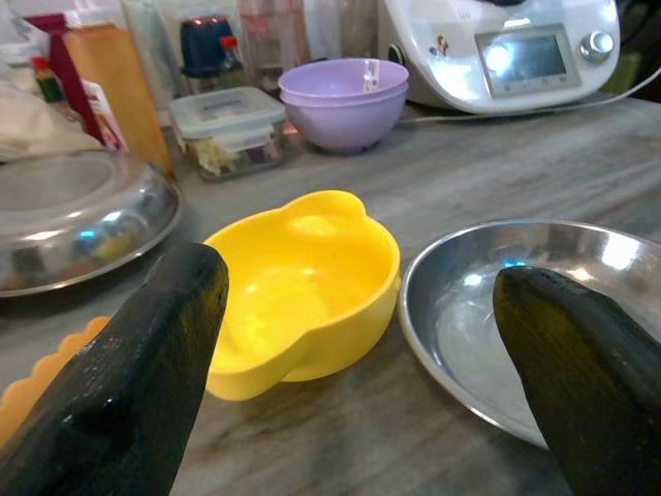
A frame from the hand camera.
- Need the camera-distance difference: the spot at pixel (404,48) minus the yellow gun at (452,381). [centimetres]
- I don't see any yellow gun in this image.
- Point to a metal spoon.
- No metal spoon in view, so I can't say.
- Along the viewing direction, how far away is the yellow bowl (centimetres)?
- It's about 26.2 centimeters away.
